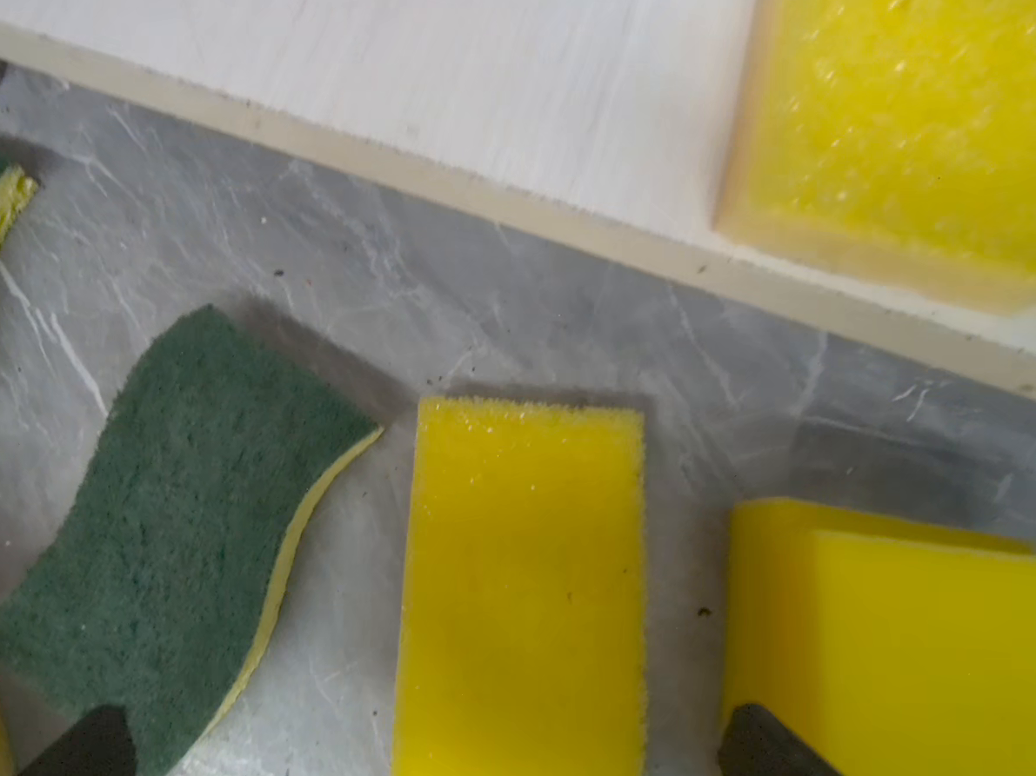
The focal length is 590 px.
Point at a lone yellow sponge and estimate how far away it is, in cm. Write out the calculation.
Position in the image: (518, 629)
Edge pixels: (401, 624), (645, 641)
Apparent span = √((645 − 401)² + (641 − 624)²) = 245 px
True span ≈ 6.7 cm
Depth = focal length × true span ÷ apparent span = 590 × 6.7 ÷ 245 = 16.1 cm
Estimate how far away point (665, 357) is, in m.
0.203
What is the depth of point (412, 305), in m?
0.209
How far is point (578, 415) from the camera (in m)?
0.176
